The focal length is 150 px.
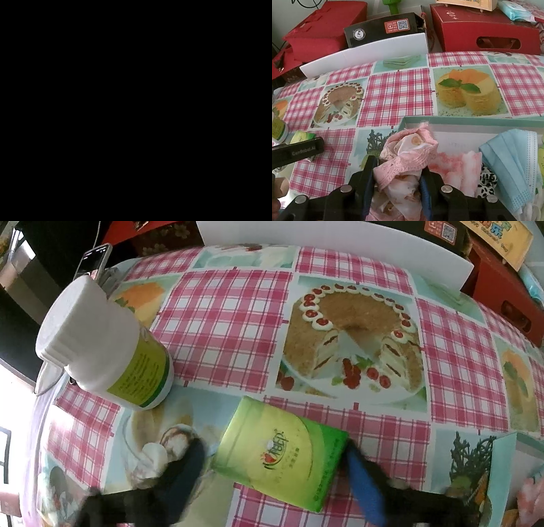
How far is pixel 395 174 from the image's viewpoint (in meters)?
0.090

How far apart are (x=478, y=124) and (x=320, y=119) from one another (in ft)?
0.919

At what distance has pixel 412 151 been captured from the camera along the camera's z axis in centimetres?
10.1

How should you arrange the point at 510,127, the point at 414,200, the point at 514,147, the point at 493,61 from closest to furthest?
the point at 414,200
the point at 514,147
the point at 510,127
the point at 493,61

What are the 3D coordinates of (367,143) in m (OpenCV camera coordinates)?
(-0.060, 0.050, 0.219)

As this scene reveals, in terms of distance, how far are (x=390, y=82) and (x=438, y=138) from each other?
145mm

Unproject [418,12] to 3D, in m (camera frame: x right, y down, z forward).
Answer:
(0.052, -0.400, 0.535)

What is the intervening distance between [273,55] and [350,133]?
0.748 m

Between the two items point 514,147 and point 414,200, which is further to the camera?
point 514,147

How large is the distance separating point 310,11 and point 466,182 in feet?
2.675

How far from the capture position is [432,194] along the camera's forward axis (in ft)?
0.239

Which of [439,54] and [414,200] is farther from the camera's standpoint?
[439,54]

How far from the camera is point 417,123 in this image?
19.9cm

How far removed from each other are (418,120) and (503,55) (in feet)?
0.865

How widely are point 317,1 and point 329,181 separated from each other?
0.714 m

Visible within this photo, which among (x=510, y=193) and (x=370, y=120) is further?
(x=370, y=120)

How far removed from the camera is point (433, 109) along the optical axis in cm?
23.3

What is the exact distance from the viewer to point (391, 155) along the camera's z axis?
0.359 feet

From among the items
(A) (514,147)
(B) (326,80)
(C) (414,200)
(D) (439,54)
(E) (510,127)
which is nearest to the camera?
(C) (414,200)

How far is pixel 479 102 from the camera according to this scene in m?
0.223

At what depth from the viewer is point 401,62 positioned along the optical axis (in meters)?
0.318

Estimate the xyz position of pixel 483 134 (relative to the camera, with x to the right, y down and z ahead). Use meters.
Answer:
(0.103, 0.031, 0.187)

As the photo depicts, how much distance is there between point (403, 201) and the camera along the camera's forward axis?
0.280 feet
